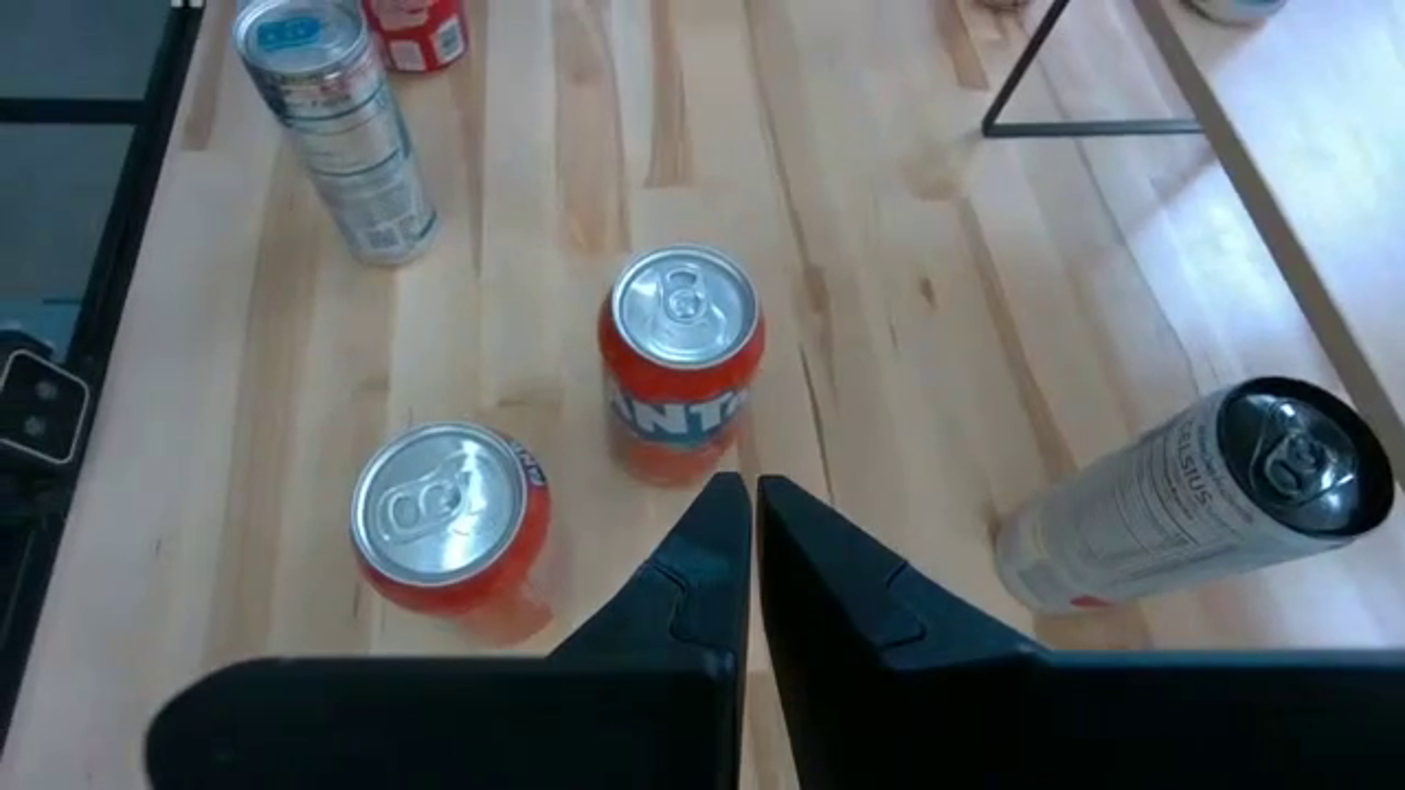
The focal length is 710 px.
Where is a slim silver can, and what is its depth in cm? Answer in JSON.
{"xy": [310, 55], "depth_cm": 29.1}
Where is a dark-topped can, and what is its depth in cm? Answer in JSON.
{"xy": [1252, 486], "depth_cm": 21.3}
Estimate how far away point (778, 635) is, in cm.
9.1
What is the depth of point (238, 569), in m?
0.33
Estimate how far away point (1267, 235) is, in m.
0.28
